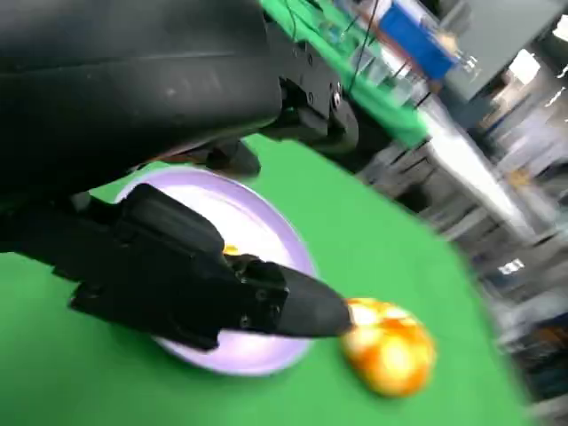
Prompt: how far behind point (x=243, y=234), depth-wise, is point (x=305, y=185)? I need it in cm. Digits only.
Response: 17.6

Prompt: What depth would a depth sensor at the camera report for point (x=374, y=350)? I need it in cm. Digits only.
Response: 33.1

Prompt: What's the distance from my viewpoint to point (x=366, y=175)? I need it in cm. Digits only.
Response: 105.7

